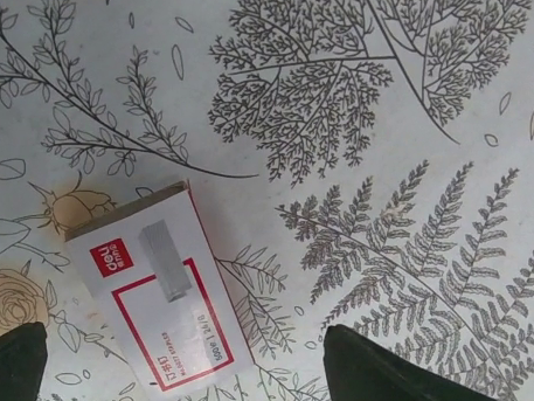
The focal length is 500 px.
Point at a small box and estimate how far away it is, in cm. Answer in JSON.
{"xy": [140, 250], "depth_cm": 14.9}
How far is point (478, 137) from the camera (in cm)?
16.9
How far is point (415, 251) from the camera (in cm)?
18.4
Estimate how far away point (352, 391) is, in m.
0.126
